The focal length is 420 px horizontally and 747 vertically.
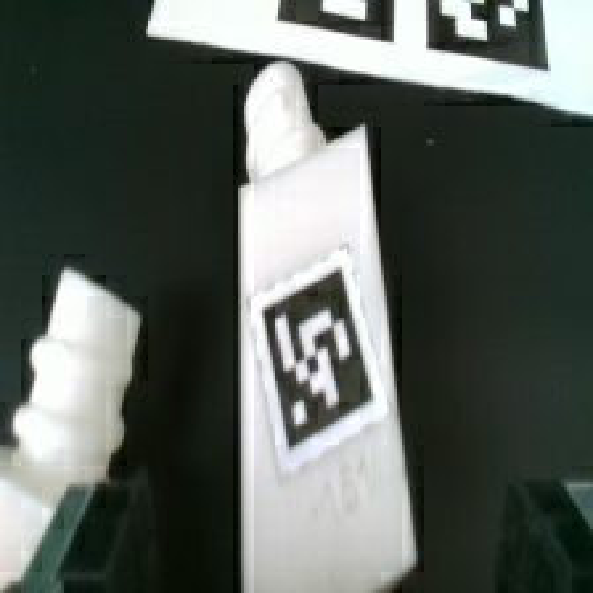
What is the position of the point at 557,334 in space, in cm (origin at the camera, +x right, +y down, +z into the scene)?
(8.1, 0.8, 13.3)

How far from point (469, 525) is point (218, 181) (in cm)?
10.1

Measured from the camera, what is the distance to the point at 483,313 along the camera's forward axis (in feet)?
0.442

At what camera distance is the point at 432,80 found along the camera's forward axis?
0.163 m

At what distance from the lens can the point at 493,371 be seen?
0.424ft

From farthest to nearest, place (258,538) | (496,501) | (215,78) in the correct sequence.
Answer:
(215,78)
(496,501)
(258,538)

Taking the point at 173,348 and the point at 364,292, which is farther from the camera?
the point at 173,348

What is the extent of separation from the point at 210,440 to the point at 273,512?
0.148ft

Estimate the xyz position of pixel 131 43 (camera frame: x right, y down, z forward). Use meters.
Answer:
(-0.068, -0.056, 0.167)

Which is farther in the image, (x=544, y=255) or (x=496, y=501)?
(x=544, y=255)

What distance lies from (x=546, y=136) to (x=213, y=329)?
0.417ft

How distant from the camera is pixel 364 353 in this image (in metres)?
0.093

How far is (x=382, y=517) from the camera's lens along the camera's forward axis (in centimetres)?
8.3

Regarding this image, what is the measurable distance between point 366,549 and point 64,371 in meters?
0.070

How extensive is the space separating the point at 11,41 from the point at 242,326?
14.0 centimetres

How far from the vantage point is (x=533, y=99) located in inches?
6.32

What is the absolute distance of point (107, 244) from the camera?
141 mm

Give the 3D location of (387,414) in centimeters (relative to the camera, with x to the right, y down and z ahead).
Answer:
(1.9, 1.5, 8.9)

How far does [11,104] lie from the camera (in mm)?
158

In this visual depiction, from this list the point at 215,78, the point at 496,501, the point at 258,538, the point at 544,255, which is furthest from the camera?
the point at 215,78

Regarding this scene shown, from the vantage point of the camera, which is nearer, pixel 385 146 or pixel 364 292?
pixel 364 292

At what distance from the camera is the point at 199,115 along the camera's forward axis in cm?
15.7

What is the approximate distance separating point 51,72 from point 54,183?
32 mm
